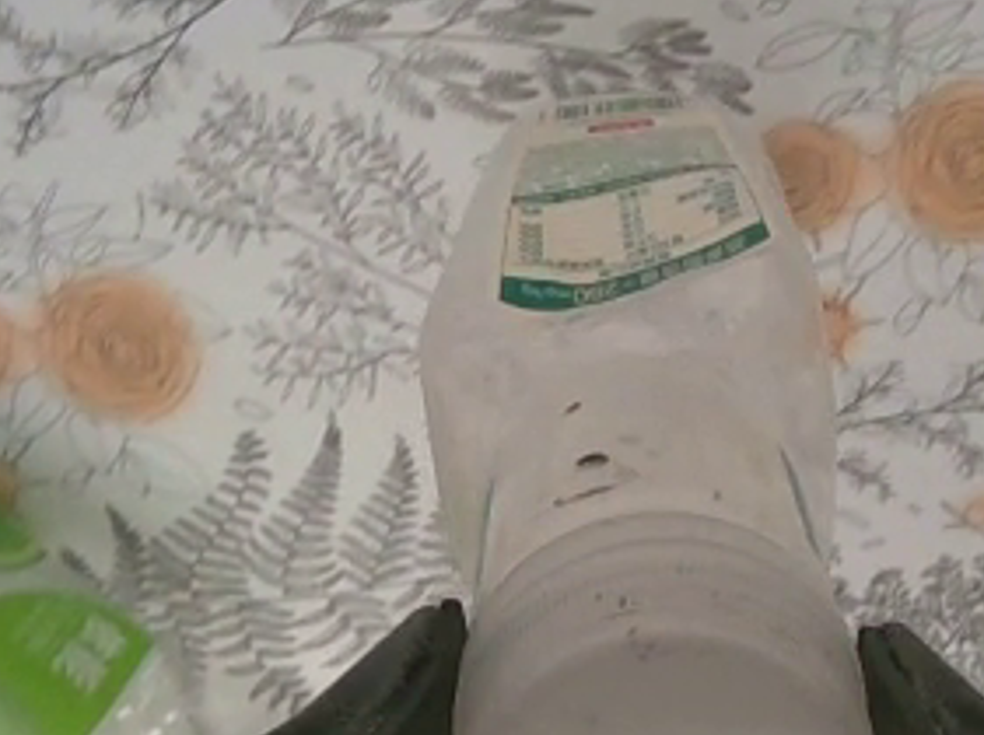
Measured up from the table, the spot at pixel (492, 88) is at 0 millimeters.
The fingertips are 200 millimeters off the table.
